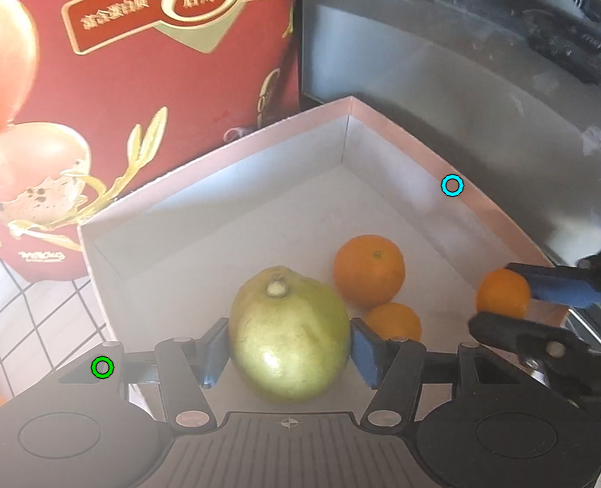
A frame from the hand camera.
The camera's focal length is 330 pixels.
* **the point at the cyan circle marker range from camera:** 0.18 m.
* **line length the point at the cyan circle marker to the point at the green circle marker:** 0.19 m.
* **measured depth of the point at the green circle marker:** 0.07 m.
